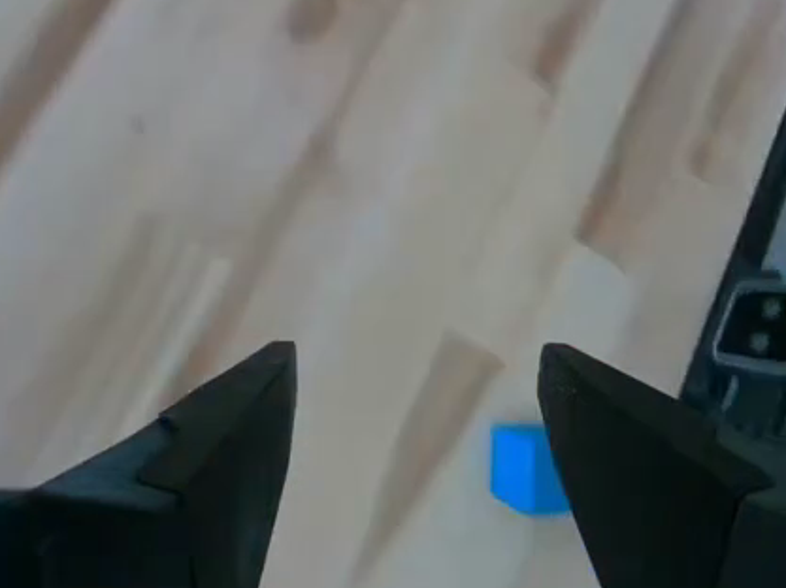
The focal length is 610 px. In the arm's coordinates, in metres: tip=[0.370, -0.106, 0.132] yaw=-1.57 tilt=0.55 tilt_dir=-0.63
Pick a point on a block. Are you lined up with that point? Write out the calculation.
Block: at (524, 470)
Where the gripper would land: (281, 345)
Error right in the picture ≈ 0.096 m
Error up in the picture ≈ -0.052 m
Picture right, in the arm's axes = (cos(yaw), sin(yaw)) = (cos(-1.57), sin(-1.57)) = (0.001, -1.000)
Picture up, in the arm's axes = (-sin(yaw), cos(yaw)) = (1.000, 0.001)
Move = error right × picture right + error up × picture up = 0.096 × (0.001, -1.000) + (-0.052) × (1.000, 0.001) = (-0.052, -0.096) m
New position = tip + move = (0.370, -0.106) + (-0.052, -0.096) = (0.318, -0.202) m
Length of the move = √((-0.052)² + (-0.096)²) = 0.109 m
Lined up (within 0.02 m)? 0.109 ≥ 0.02, so no
